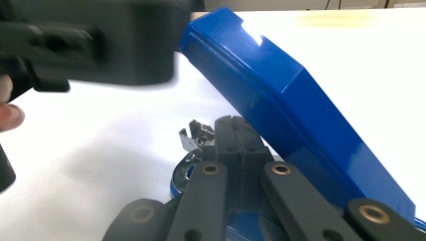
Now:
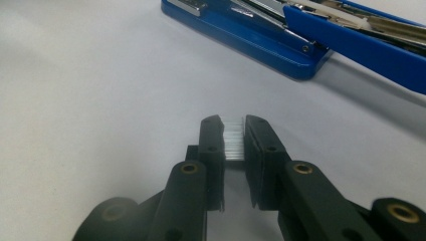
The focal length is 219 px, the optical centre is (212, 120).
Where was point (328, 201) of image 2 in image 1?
on the gripper
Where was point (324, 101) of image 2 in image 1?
out of view
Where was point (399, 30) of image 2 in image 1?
out of view
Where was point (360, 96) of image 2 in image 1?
out of view
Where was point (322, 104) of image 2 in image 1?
out of view
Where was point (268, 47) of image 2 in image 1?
out of view
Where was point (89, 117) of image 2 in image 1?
out of view
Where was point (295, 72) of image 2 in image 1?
out of view
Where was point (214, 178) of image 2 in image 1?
on the gripper
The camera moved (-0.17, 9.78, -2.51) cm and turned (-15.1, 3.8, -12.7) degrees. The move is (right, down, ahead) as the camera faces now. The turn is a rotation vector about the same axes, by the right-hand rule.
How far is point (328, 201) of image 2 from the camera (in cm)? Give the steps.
Same point in image 1: it moves with the camera, so can't triangulate
Depth ≈ 5.3 cm
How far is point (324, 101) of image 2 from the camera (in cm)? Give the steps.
Same point in image 1: out of view, so can't triangulate
Depth ≈ 12.4 cm
